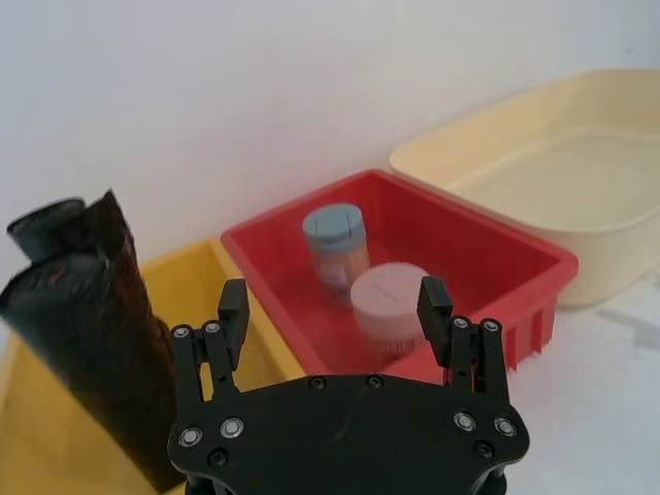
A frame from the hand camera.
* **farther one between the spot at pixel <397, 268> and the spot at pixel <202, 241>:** The spot at pixel <202, 241>
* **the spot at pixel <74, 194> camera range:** 0.383 metres
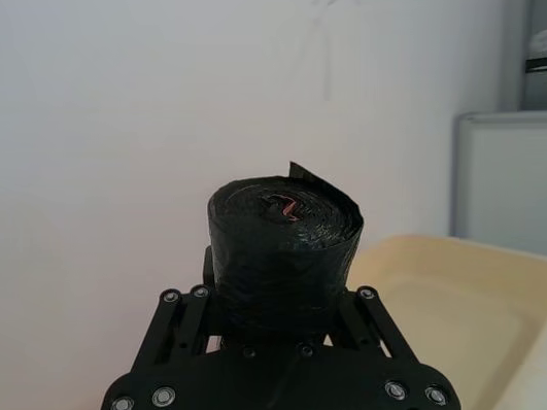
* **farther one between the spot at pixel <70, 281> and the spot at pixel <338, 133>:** The spot at pixel <338, 133>
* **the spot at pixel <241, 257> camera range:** 0.114 metres
